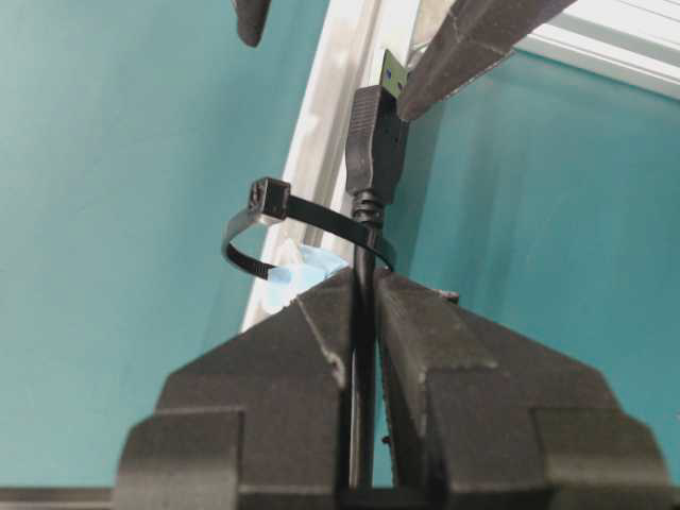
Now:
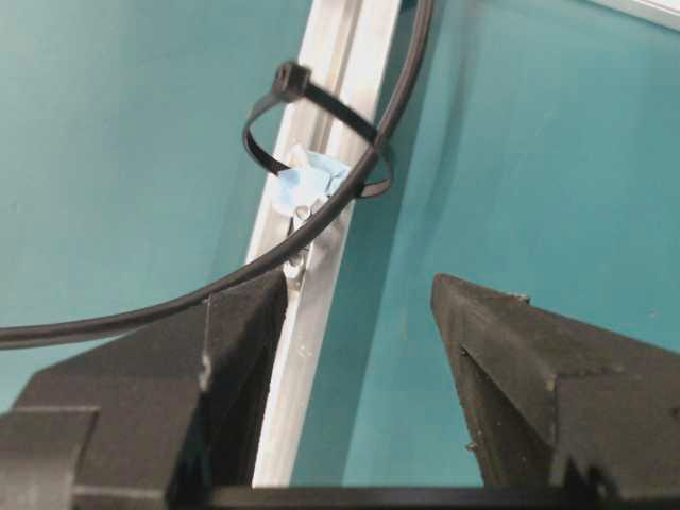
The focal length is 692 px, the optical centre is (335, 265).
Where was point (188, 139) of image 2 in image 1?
[172, 231]
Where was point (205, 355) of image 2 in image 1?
on the gripper
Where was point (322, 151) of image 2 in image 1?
[316, 244]
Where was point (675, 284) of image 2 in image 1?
out of view
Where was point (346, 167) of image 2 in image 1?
[343, 262]
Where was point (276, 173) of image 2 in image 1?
[265, 276]
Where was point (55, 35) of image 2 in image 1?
[30, 126]
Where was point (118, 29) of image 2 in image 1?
[97, 117]
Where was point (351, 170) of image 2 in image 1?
[348, 264]
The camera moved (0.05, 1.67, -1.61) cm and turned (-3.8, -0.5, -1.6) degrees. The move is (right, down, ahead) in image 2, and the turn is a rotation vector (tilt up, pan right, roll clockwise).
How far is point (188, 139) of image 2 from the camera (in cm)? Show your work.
In image 1: (172, 231)
Lens distortion: small
Without the rotation = (172, 231) rotated by (3.8, 0.5, 1.6) degrees = (179, 180)
Disparity in y = 180 - 139 = 41 px
Pixels from centre = 180 - 265 = -85 px
Depth = (focal length * move down - pixels from centre * move ahead) / disparity = (692 * 1.67 - (-85) * (-1.61)) / 41 = (1155.64 - 136.85) / 41 = 1018.79 / 41 = 24.8 cm
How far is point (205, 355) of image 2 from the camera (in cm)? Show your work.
In image 1: it moves with the camera, so can't triangulate
Estimated depth: about 8.8 cm
